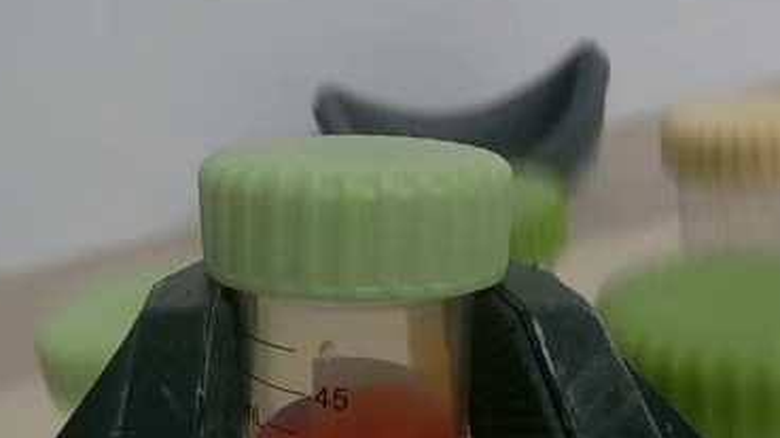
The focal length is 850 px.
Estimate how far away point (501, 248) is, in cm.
8.2
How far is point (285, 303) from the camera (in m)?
0.081
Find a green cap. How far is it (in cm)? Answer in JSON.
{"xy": [340, 216], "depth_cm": 7.5}
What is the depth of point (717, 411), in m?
0.093
